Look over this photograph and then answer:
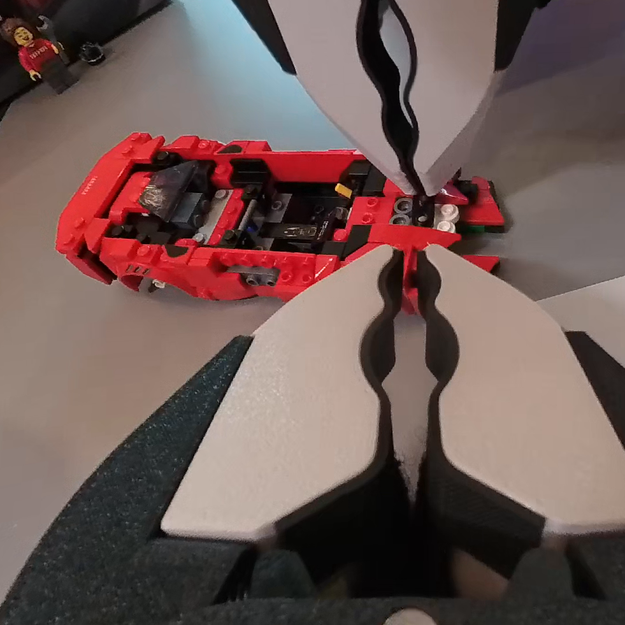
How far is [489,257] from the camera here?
17.3 cm

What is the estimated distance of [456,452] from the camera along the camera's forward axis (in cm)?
7.2

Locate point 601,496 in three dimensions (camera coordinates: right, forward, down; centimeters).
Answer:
(3.8, 6.2, 2.4)

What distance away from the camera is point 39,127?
33.9 centimetres

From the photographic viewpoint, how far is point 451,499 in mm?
70

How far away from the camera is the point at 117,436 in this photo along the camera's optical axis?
20.3 centimetres

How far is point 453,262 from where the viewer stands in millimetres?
112

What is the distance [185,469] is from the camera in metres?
0.078

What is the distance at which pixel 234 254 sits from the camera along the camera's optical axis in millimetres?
193

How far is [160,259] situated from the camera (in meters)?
0.202

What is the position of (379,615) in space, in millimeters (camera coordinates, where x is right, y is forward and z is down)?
(8, 53, 30)
